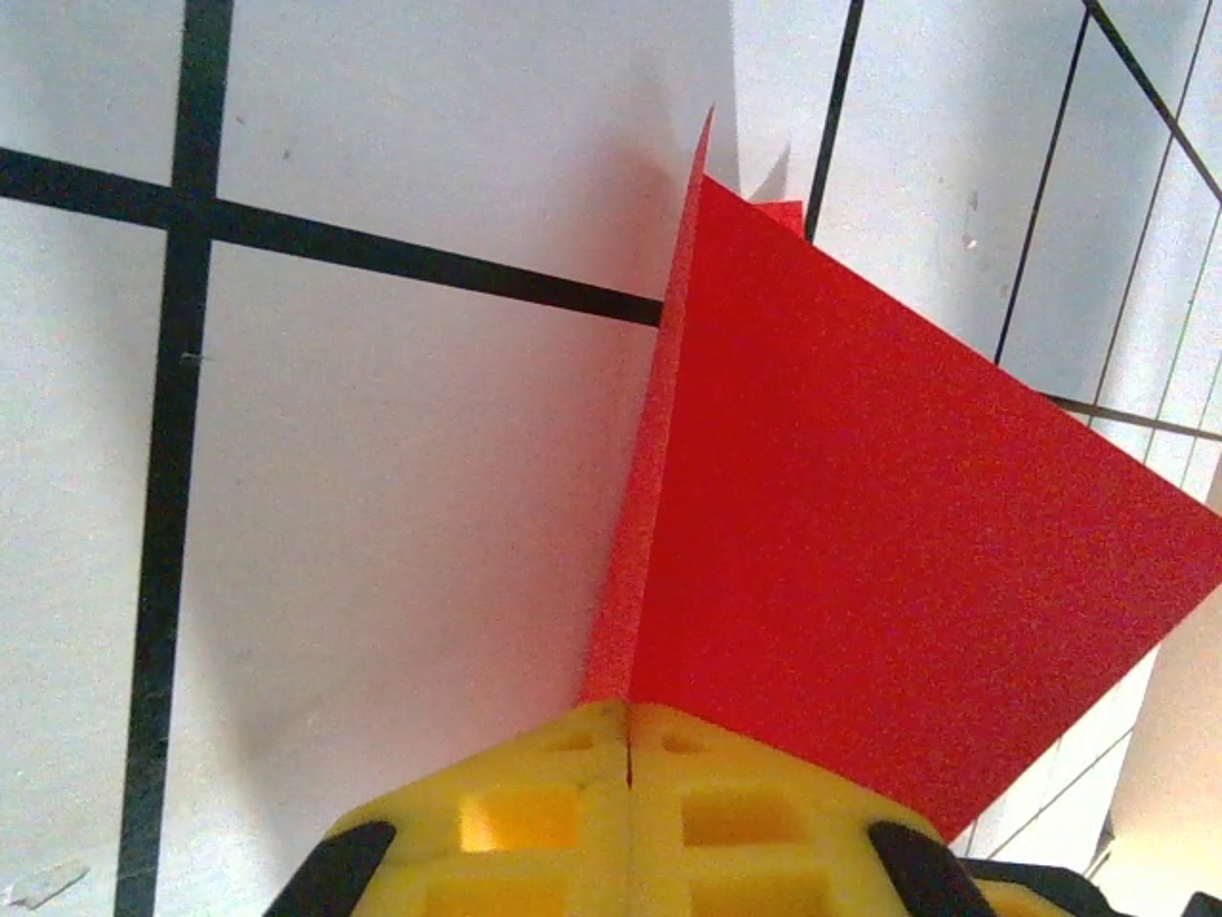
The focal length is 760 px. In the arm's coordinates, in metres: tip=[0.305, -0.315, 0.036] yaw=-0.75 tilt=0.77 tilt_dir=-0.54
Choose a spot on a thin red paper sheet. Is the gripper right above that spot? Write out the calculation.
Thin red paper sheet: pixel (842, 602)
Going straight down, the gripper lands at: (497, 654)
Error right in the picture: about 0.059 m
Error up in the picture: about -0.005 m (measured in the arm's xy plane; from this camera angle, the point appears above the landing spot)
Picture right, in the arm's axes = (cos(yaw), sin(yaw)) = (cos(-0.75), sin(-0.75)) = (0.732, -0.682)
Picture up, in the arm's axes = (-sin(yaw), cos(yaw)) = (0.682, 0.732)
Move = error right * picture right + error up * picture up = 0.059 * (0.732, -0.682) + (-0.005) * (0.682, 0.732) = (0.040, -0.044) m
New position = tip + move = (0.305, -0.315) + (0.040, -0.044) = (0.345, -0.359) m
Distance to move = sqrt(0.040^2 + (-0.044)^2) = 0.059 m
Lined up (within 0.02 m)? 0.059 >= 0.02, so no
